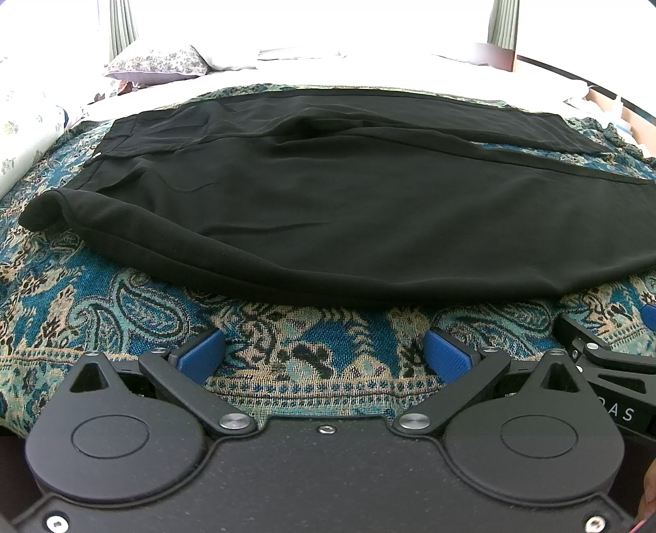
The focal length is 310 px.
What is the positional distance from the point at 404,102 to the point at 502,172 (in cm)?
23.8

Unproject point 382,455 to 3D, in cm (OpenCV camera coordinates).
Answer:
(1.1, 3.8, 4.9)

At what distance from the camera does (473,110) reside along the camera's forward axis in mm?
450

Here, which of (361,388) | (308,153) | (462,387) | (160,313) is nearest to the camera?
(462,387)

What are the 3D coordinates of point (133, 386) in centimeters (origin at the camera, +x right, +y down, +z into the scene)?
(-6.0, 4.0, 7.6)

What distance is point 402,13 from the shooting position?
1239 mm

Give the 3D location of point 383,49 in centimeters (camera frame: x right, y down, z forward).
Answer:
(31.1, -115.3, 138.2)

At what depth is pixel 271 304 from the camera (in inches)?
5.74

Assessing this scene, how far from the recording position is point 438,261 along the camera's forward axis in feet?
0.539

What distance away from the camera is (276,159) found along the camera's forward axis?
0.814ft

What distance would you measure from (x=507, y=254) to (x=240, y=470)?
0.609 feet

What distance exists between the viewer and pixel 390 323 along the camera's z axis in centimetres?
13.8

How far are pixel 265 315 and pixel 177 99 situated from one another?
69.2cm

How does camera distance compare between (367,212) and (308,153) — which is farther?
(308,153)

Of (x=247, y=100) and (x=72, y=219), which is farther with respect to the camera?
(x=247, y=100)

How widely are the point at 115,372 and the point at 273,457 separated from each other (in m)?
0.054

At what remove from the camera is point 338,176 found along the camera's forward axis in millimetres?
230

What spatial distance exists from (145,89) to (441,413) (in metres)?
1.234

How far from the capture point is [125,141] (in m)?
0.324

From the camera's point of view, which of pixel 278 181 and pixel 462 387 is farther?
pixel 278 181

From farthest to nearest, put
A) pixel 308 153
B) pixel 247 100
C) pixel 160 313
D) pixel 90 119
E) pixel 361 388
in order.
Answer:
pixel 90 119 → pixel 247 100 → pixel 308 153 → pixel 160 313 → pixel 361 388

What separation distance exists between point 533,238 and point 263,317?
187mm

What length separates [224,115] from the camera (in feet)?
1.117
